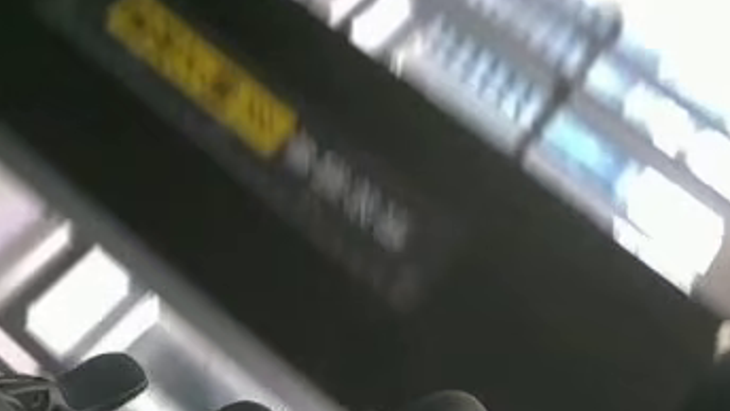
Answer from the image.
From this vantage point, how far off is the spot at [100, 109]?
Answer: 37.1 centimetres.
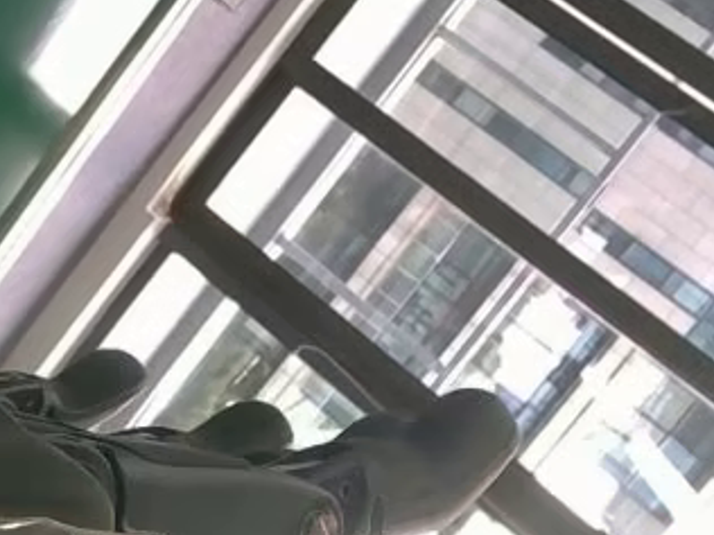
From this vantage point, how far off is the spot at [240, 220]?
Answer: 303.8 centimetres.
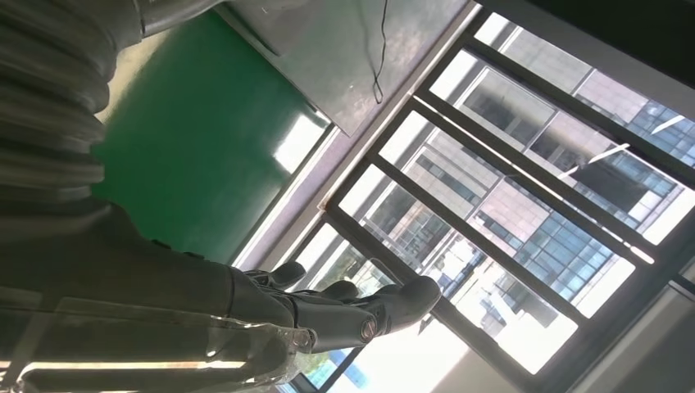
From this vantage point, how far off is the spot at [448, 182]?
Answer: 288.7 centimetres.
